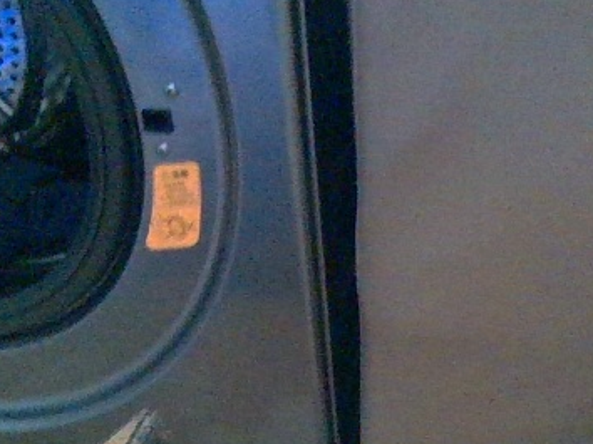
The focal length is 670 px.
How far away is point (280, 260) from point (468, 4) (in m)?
0.171

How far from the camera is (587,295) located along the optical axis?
1.194ft

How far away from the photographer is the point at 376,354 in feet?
1.411

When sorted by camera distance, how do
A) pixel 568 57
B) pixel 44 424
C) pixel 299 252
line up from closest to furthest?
pixel 568 57, pixel 299 252, pixel 44 424

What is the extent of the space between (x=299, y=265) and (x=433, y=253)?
0.077 meters

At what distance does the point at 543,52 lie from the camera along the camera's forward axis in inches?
12.20

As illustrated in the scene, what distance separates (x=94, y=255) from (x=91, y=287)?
0.028 meters

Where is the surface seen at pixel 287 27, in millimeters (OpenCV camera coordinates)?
(-3, -91, 323)

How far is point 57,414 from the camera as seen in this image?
0.502 m

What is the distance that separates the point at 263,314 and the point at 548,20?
22.8cm

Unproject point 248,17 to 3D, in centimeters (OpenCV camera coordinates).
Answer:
(-2.1, -9.5, 32.3)

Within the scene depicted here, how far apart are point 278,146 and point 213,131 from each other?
3.5cm

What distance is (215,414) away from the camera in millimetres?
460

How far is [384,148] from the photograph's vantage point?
358 millimetres

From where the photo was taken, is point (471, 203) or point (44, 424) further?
point (44, 424)

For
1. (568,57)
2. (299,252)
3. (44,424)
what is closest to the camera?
(568,57)

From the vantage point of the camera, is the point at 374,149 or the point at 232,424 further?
the point at 232,424

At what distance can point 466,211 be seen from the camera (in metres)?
0.359

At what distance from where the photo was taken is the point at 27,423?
1.685ft

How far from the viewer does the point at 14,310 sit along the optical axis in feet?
1.585

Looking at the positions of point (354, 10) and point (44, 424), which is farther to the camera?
point (44, 424)

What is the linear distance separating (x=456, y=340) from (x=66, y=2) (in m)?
0.282

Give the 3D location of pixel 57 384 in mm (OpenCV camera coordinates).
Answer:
(-169, 117, 491)
